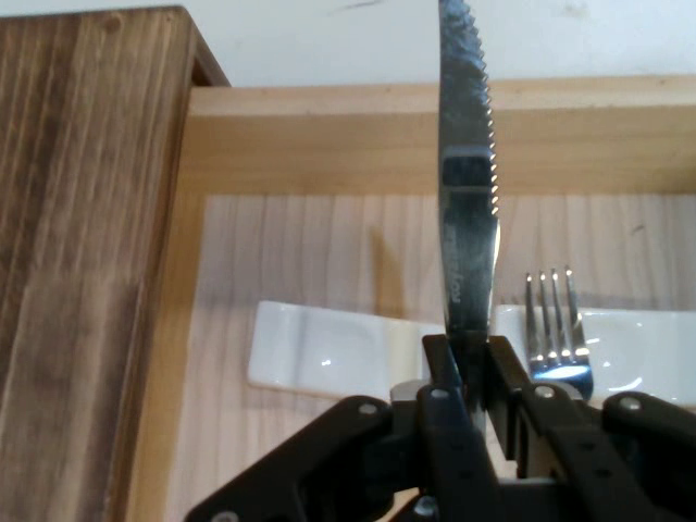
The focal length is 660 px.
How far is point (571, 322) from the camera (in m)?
0.31
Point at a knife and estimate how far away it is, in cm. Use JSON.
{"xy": [470, 228], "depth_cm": 16.5}
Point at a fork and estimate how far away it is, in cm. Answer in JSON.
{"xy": [559, 358], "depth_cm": 30.6}
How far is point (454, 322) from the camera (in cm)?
17.5
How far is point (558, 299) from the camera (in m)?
0.31
